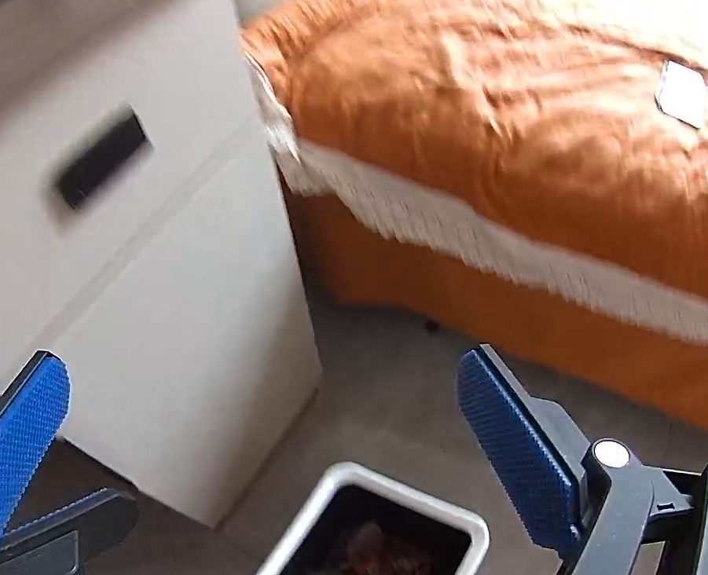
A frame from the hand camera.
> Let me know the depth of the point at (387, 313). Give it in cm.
100.7 cm.
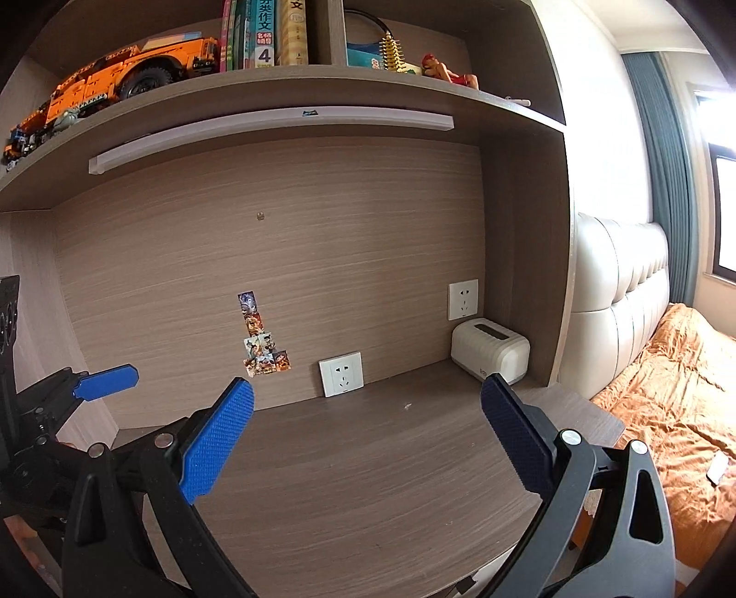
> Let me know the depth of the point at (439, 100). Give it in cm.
27.1 cm.
